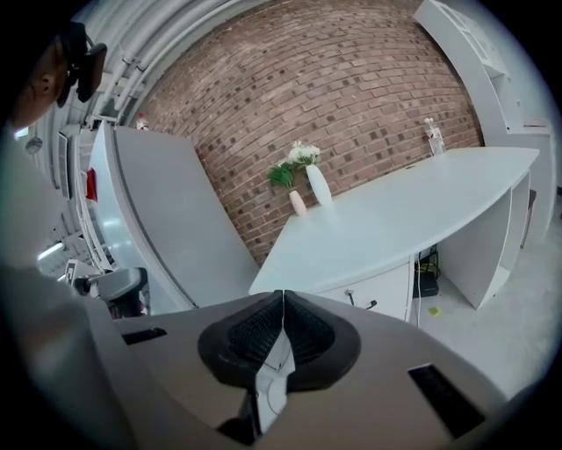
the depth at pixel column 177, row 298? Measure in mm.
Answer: 356
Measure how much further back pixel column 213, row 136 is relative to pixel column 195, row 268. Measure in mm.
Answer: 254
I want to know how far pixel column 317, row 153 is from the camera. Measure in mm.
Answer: 575
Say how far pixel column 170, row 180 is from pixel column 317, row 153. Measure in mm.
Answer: 705
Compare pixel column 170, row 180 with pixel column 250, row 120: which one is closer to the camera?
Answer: pixel column 170, row 180
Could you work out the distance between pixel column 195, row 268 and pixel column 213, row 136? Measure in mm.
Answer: 819
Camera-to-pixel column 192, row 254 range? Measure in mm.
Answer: 493
